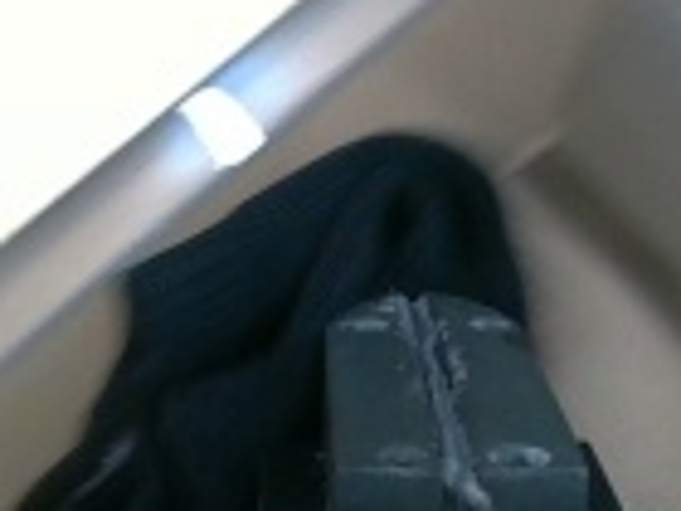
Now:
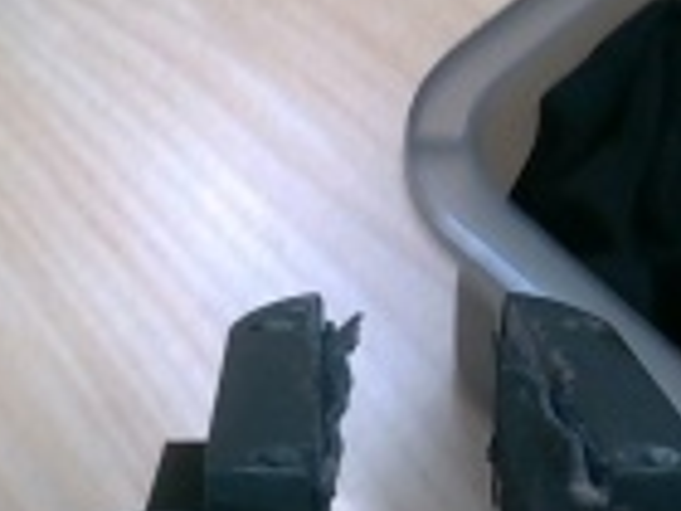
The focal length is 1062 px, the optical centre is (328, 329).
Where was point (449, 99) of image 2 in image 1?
out of view
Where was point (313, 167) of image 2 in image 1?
out of view
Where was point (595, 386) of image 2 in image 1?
on the gripper
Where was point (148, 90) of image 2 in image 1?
out of view
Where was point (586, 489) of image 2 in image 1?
on the gripper
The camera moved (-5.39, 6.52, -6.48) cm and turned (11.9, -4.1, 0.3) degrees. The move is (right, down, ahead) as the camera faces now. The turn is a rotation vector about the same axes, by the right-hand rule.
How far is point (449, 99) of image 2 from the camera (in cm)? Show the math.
In image 1: out of view, so can't triangulate
Depth ≈ 15.3 cm
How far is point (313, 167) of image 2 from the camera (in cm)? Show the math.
In image 1: out of view, so can't triangulate
Depth ≈ 24.6 cm
